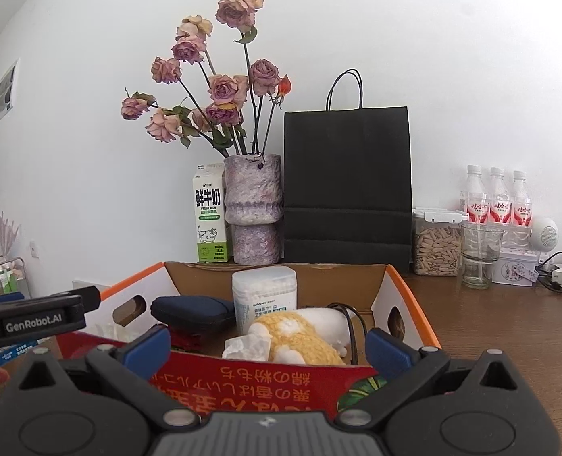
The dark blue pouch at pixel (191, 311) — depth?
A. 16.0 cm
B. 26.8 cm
B.
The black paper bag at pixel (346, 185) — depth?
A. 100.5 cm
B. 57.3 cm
B.
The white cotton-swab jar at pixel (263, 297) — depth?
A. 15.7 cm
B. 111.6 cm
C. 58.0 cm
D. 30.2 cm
D.
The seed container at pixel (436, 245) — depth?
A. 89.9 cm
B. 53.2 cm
B.
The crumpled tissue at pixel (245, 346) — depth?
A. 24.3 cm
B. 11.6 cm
A.
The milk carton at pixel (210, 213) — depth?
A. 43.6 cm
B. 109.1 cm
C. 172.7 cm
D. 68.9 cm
D.
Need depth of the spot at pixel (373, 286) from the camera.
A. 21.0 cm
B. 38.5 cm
B.
